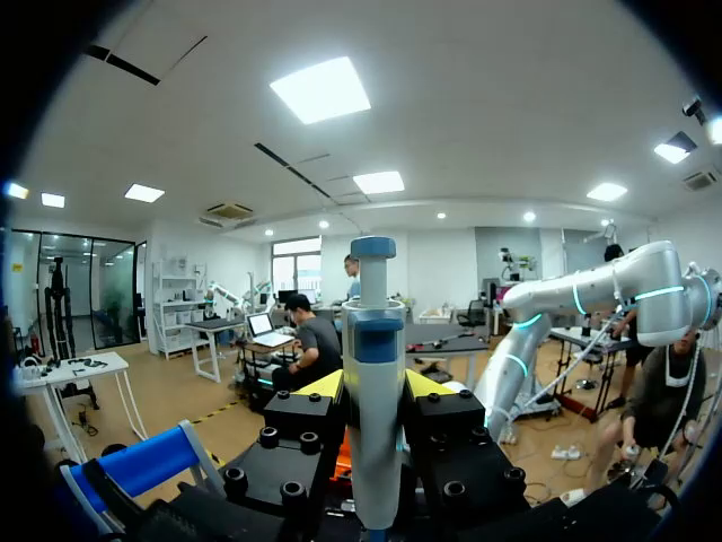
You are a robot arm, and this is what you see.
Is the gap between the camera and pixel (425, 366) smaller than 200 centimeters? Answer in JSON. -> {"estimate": false}
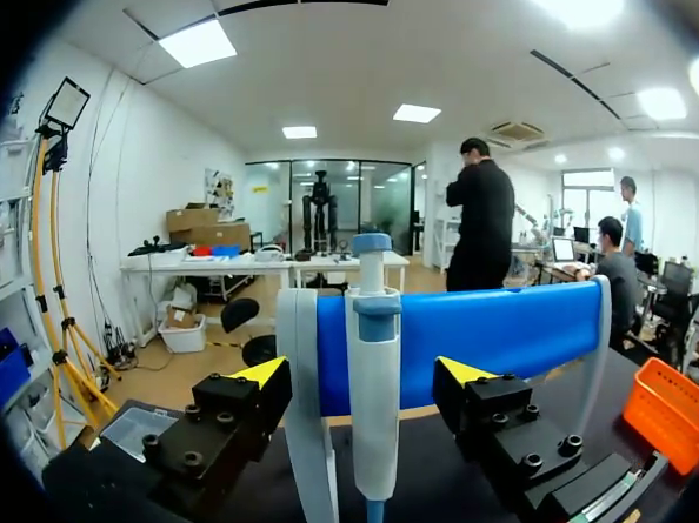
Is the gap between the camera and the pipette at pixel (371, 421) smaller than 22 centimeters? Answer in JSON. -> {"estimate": true}
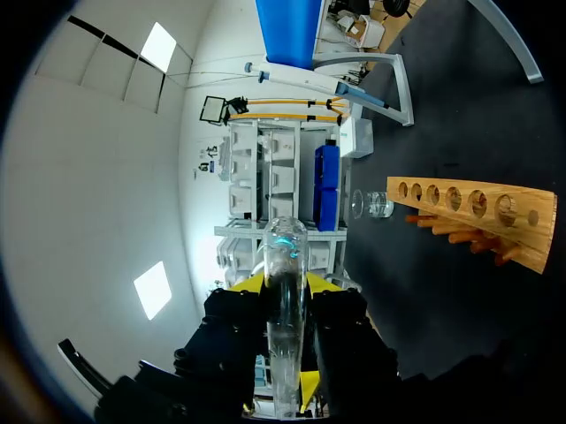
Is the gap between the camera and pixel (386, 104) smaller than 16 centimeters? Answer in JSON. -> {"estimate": false}
